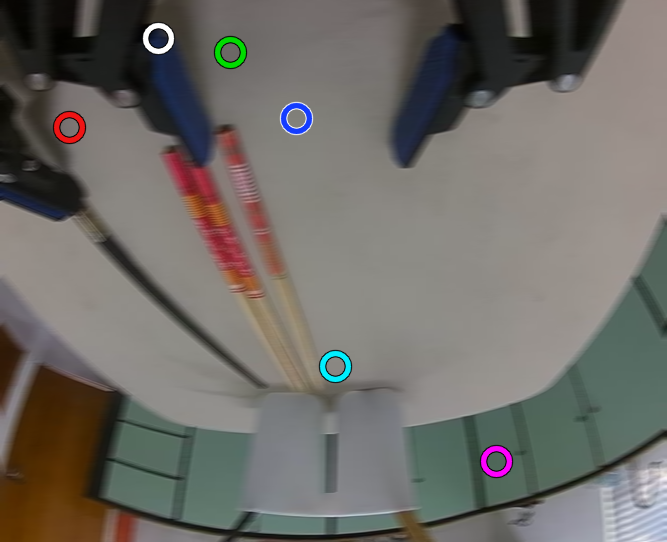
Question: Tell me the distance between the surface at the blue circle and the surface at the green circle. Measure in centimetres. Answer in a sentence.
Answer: A straight line from the surface at the blue circle to the surface at the green circle would be 3.6 cm long.

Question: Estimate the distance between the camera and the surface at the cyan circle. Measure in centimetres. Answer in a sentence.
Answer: The surface at the cyan circle sits 25.6 cm from the camera.

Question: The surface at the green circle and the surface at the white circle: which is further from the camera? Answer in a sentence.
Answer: In terms of distance to the camera, between the surface at the green circle and the surface at the white circle the larger belongs to the surface at the green circle.

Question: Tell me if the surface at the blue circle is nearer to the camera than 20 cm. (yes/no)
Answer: Yes

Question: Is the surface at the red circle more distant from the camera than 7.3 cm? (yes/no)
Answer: Yes

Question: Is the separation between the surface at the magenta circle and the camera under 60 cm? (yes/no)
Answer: No

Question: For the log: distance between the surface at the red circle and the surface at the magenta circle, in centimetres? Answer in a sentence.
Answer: As the crow flies, the surface at the red circle to the surface at the magenta circle is 214.9 cm.

